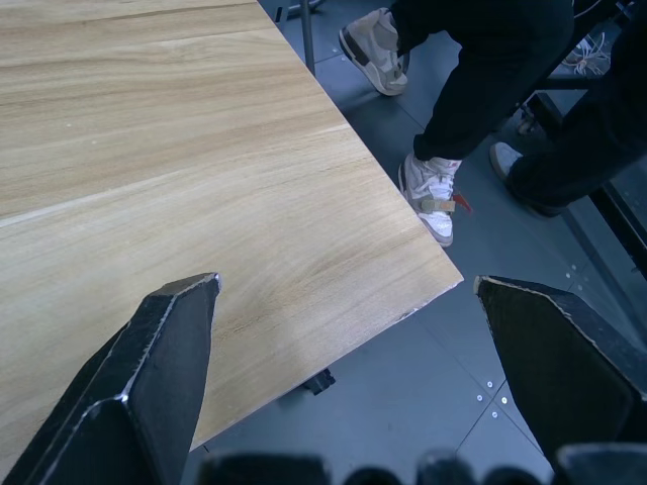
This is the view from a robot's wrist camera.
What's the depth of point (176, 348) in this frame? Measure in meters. 0.072 m
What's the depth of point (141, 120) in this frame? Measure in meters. 0.189 m
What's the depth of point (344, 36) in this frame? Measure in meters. 0.975 m
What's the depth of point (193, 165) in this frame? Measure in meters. 0.184 m
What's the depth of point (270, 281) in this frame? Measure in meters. 0.163 m
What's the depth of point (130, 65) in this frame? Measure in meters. 0.204 m
